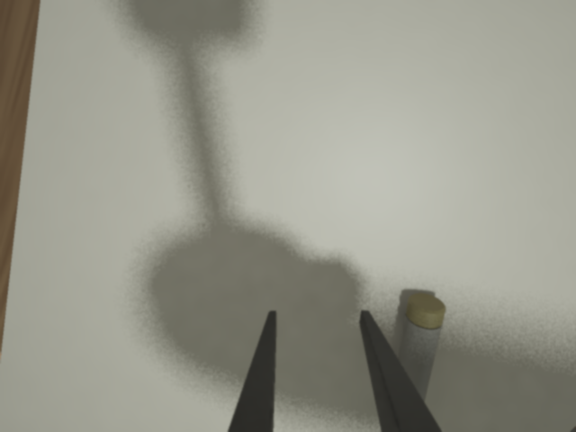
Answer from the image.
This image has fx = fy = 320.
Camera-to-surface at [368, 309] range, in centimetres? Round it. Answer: ~17 cm
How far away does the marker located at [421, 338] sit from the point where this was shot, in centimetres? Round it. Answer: ~16 cm
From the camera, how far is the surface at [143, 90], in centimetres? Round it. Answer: ~15 cm
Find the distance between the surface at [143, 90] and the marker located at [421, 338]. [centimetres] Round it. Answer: ~18 cm
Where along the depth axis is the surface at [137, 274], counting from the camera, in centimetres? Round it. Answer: ~18 cm
